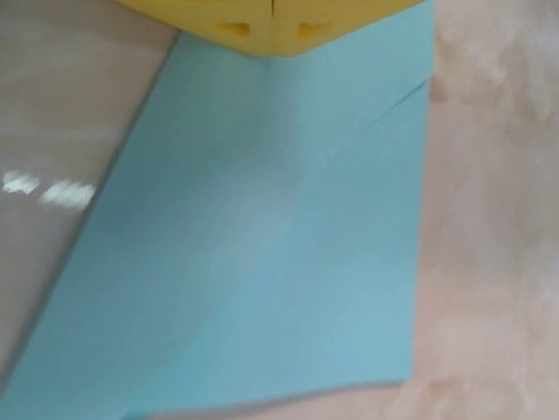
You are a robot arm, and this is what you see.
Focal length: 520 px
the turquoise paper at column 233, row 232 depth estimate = 9.0 centimetres
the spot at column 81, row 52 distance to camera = 8.0 centimetres
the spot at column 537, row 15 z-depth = 14.3 centimetres
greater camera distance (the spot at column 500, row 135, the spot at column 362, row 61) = The spot at column 500, row 135
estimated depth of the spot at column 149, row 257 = 8.2 centimetres
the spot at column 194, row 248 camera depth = 8.6 centimetres
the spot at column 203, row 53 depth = 8.8 centimetres
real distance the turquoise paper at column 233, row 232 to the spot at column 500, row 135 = 8.0 centimetres
